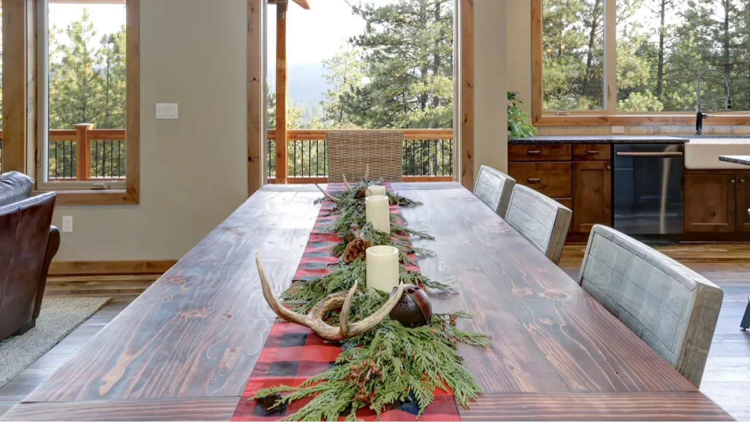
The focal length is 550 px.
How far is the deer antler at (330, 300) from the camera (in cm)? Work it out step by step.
Opposite edges: (255, 264), (402, 294)
Real size ≈ 22.2 cm
Size in pixels = √((402 − 255)² + (294 − 264)²) = 150 px
Distance from the camera = focal length × real size ÷ size in pixels = 550 × 22.2 ÷ 150 = 81.4 cm
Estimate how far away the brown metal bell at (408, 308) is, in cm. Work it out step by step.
Opposite edges: (423, 289), (405, 326)
Real size ≈ 6.4 cm
Size in pixels = √((423 − 405)² + (326 − 289)²) = 41 px
Distance from the camera = focal length × real size ÷ size in pixels = 550 × 6.4 ÷ 41 = 85.9 cm
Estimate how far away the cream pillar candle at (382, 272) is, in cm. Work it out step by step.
Opposite edges: (387, 245), (387, 293)
Real size ≈ 8.8 cm
Size in pixels = 293 − 245 = 48 px
Distance from the camera = focal length × real size ÷ size in pixels = 550 × 8.8 ÷ 48 = 100.8 cm
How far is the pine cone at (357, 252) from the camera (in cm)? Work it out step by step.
Opposite edges: (345, 246), (371, 246)
Real size ≈ 5.8 cm
Size in pixels = 371 − 345 = 26 px
Distance from the camera = focal length × real size ÷ size in pixels = 550 × 5.8 ÷ 26 = 122.7 cm
